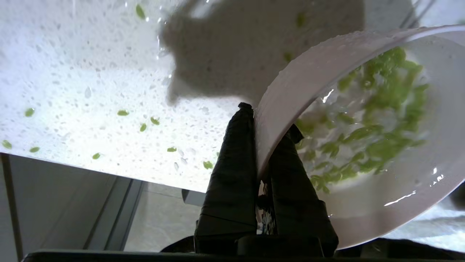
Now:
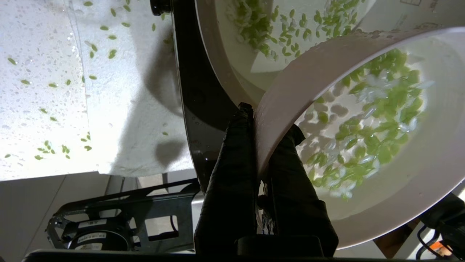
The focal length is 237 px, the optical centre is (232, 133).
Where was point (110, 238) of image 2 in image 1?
out of view
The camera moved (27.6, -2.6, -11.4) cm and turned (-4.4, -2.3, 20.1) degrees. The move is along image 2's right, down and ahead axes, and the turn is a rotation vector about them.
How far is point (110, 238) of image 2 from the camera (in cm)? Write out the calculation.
Match in image 1: out of view, so can't triangulate
Depth by eye ≈ 36.6 cm
